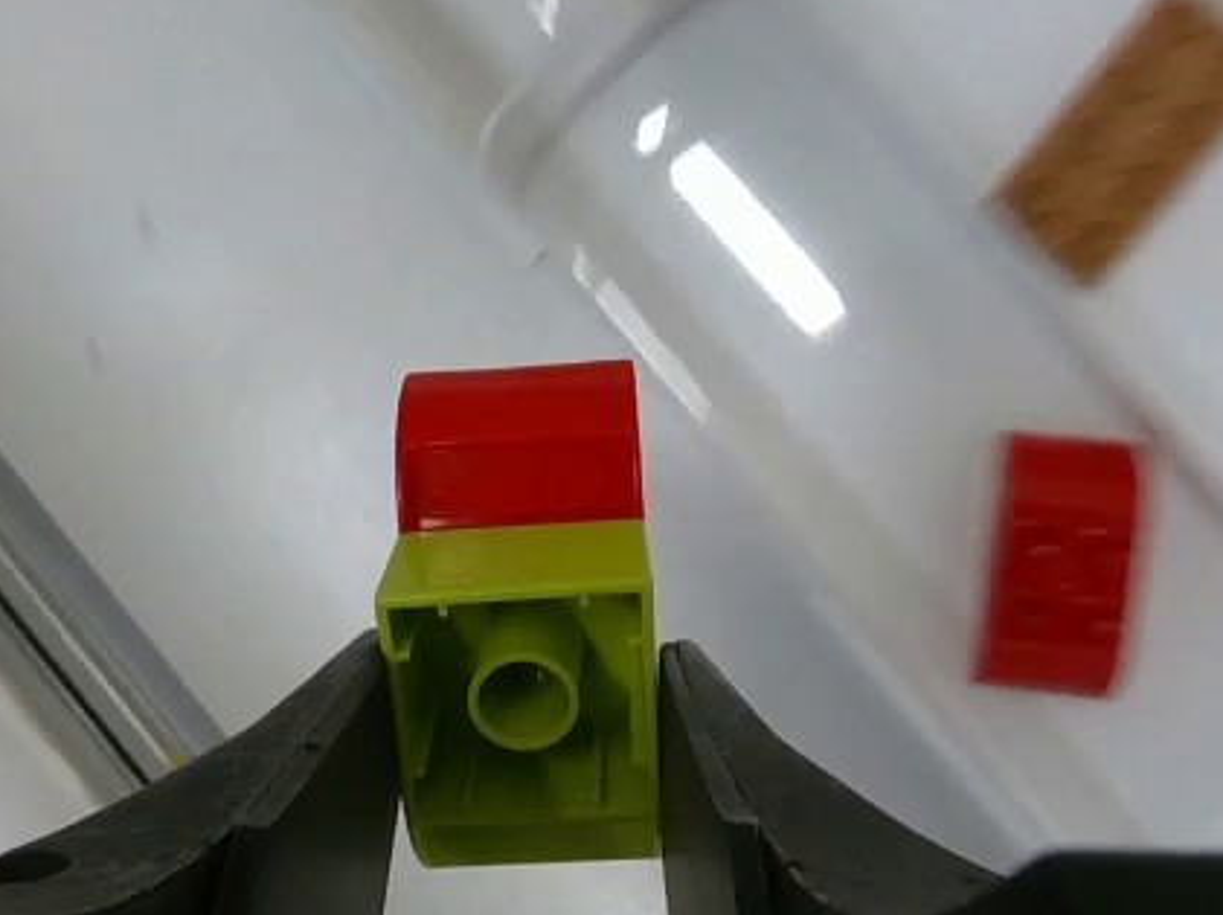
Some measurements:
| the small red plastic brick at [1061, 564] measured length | 5.7 centimetres. |
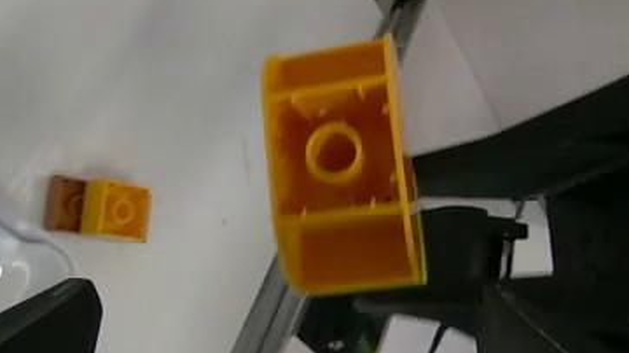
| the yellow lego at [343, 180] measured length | 5.9 centimetres. |
